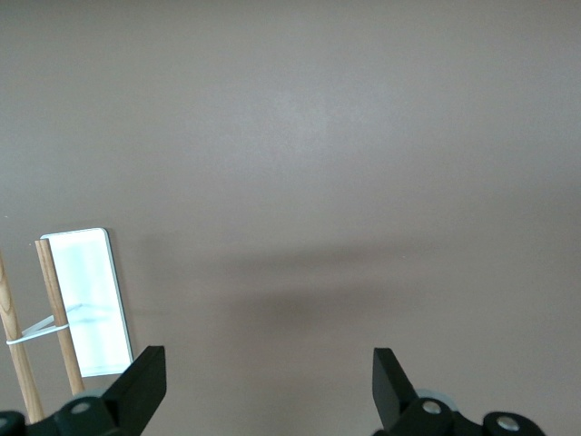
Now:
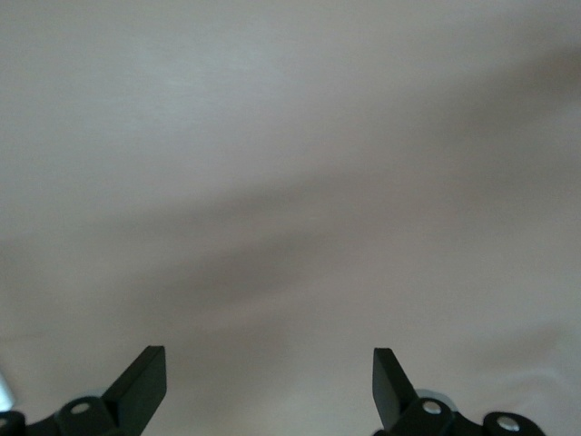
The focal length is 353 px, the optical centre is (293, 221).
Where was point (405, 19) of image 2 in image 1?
[519, 88]
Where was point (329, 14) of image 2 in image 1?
[446, 81]
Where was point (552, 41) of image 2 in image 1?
out of view
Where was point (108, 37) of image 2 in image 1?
[264, 89]
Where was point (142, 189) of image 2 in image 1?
[265, 208]
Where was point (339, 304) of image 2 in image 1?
[421, 345]
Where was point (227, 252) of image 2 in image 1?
[325, 274]
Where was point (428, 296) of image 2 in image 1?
[518, 358]
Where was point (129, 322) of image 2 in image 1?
[232, 319]
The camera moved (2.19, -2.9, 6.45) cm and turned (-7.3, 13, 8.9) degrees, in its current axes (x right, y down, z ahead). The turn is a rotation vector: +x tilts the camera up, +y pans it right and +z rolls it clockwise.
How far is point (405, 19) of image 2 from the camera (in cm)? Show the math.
Match in image 1: (519, 88)
Lens distortion: small
Without the rotation = (519, 88) rotated by (7.3, -13, -8.9) degrees = (404, 24)
Parallax in y = 24 - 19 = 5 px, too small to triangulate
Estimated depth: about 44.9 cm
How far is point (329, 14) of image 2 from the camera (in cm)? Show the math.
Match in image 1: (446, 81)
Lens distortion: small
Without the rotation = (446, 81) rotated by (7.3, -13, -8.9) degrees = (338, 21)
Parallax in x = 338 - 329 = 9 px, too small to triangulate
Estimated depth: about 42.9 cm
